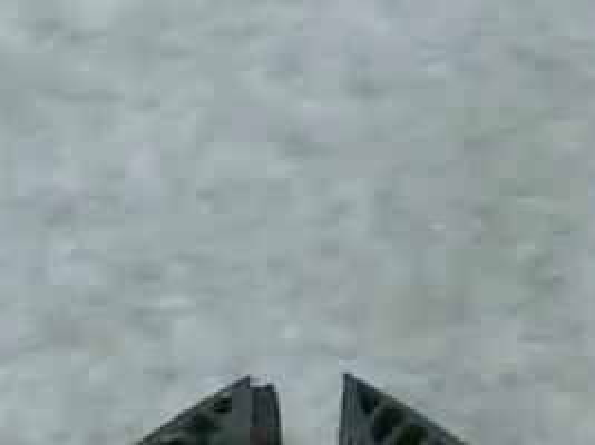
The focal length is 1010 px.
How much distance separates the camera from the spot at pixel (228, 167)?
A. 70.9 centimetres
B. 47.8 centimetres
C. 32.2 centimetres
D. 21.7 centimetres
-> C
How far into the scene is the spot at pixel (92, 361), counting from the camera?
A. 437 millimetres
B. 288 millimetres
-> B
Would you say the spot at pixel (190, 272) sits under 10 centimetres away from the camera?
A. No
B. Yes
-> A
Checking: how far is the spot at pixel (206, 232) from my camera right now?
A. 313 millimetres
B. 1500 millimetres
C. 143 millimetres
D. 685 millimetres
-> A
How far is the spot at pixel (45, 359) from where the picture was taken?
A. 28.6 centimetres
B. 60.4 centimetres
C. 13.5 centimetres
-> A
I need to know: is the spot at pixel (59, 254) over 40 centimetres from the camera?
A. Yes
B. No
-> B
